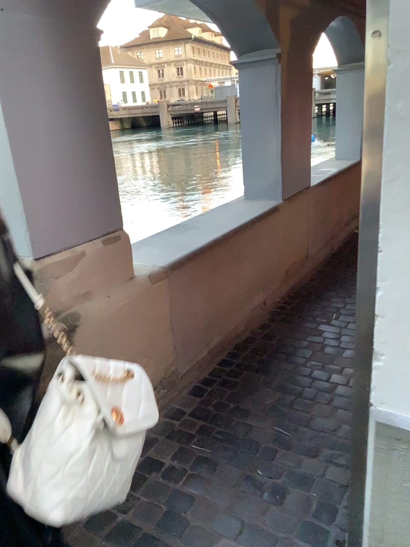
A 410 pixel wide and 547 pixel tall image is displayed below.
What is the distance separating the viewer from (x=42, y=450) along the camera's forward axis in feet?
2.33

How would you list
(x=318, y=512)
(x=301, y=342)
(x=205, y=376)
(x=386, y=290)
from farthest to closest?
(x=301, y=342)
(x=205, y=376)
(x=318, y=512)
(x=386, y=290)

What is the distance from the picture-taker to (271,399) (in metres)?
2.20

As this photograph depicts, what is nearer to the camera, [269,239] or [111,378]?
[111,378]

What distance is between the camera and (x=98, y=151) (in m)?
1.72

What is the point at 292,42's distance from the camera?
118 inches

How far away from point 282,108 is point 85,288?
78.6 inches

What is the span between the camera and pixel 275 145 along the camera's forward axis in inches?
123

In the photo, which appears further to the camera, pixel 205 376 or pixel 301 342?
pixel 301 342

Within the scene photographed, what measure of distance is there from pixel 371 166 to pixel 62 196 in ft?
3.70

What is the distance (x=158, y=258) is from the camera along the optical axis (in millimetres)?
2209

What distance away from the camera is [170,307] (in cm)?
215

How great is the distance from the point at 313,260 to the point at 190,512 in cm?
263

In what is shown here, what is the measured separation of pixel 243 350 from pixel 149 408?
6.09 ft

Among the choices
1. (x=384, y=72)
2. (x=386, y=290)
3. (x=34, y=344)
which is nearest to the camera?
(x=384, y=72)

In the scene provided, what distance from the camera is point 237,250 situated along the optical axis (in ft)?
8.71

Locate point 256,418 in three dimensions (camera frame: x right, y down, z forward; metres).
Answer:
(0.24, 0.69, 2.07)

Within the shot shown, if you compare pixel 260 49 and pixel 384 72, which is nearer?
pixel 384 72

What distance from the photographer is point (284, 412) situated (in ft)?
6.88

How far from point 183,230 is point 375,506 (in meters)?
1.82

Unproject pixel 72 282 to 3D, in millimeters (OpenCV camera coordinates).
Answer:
(-491, 54, 1697)

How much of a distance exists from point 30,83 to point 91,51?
0.99 feet

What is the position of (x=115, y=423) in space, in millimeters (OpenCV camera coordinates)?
(-150, 262, 767)
